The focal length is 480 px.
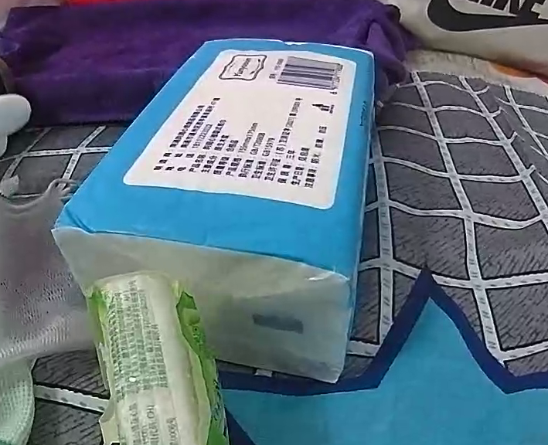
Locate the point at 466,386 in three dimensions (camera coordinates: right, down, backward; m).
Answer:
(0.067, 0.051, -0.146)

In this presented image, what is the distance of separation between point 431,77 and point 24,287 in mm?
310

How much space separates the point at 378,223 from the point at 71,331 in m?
0.134

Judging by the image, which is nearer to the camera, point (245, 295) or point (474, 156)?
point (245, 295)

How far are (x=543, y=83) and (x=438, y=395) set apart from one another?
0.360 metres

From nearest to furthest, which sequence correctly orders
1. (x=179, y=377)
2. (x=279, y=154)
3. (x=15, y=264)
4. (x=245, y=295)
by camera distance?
(x=179, y=377) < (x=245, y=295) < (x=279, y=154) < (x=15, y=264)

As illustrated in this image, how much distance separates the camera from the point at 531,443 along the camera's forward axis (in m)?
0.126

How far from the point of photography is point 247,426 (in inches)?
5.31

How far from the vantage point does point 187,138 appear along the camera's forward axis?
15.9 cm

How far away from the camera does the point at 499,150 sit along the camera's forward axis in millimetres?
263

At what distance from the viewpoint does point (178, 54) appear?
374 mm

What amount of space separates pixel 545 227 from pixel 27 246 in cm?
24.1

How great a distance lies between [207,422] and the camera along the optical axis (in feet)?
0.297

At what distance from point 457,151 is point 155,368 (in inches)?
8.85

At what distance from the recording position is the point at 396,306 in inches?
6.89

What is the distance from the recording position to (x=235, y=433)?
0.126 meters

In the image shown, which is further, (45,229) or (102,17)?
(102,17)

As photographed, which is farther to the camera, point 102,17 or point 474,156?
point 102,17

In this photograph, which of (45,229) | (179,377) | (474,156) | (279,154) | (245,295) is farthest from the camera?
(474,156)

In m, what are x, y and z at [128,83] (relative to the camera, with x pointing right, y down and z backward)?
(-0.082, -0.087, -0.269)

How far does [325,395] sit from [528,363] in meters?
0.077

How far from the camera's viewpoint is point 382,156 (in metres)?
0.252

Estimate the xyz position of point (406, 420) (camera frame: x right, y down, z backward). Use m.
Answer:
(0.044, 0.059, -0.137)
